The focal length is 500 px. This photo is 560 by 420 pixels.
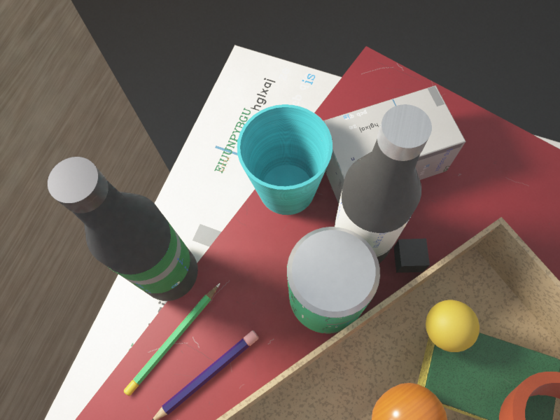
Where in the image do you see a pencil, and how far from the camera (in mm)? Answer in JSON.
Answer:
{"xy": [169, 342], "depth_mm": 477}

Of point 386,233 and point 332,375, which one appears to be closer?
point 386,233

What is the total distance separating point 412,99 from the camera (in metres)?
0.493

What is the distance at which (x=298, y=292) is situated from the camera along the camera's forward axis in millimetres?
387

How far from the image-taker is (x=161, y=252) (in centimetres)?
38.7

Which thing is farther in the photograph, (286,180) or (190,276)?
(286,180)

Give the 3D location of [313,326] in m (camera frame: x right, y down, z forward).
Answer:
(0.030, 0.107, 0.454)

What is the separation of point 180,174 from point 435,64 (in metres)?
1.084

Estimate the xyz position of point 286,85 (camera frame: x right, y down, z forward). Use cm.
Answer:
(0.8, -14.7, 58.5)

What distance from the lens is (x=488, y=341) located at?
433 millimetres

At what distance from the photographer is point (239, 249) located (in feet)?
1.690

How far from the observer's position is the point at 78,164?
11.69 inches

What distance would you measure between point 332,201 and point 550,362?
9.77 inches

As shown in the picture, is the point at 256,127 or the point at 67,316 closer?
the point at 256,127

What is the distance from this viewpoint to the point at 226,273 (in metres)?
0.507

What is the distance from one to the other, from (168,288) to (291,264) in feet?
0.425

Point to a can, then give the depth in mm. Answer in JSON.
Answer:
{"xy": [331, 278], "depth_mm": 389}

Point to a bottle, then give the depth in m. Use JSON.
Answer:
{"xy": [125, 231], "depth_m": 0.345}

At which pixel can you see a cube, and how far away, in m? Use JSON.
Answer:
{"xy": [411, 255], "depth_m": 0.478}

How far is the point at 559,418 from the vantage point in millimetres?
445

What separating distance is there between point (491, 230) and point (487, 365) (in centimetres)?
11.6
